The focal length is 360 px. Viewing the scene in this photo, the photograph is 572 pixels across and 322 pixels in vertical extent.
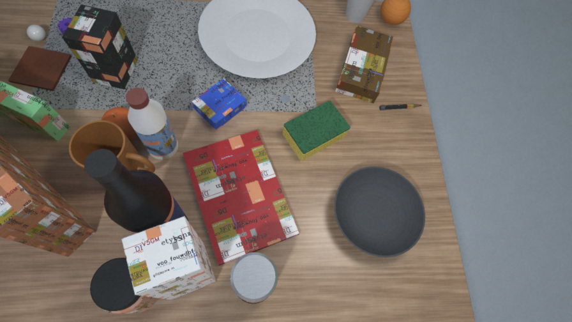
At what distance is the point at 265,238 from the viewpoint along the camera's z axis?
623mm

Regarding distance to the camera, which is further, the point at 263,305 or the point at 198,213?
the point at 198,213

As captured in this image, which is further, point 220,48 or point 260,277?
point 220,48

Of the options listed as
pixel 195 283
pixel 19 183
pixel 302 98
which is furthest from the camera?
pixel 302 98

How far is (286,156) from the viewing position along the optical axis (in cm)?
70.0

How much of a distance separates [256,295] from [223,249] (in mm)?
146

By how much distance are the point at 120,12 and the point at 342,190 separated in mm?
625

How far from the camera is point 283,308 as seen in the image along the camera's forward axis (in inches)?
23.37

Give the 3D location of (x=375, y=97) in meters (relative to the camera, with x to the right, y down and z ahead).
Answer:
(0.185, -0.132, 0.744)

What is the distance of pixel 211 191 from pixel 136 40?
388 millimetres

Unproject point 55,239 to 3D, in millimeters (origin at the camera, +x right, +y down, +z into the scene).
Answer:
(-342, 117, 533)

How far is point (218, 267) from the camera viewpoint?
609 mm

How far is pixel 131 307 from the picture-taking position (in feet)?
1.62

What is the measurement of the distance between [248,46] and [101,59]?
0.30 meters

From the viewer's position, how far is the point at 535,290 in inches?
57.74

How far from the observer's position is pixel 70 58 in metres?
0.74

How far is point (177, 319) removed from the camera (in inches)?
22.58
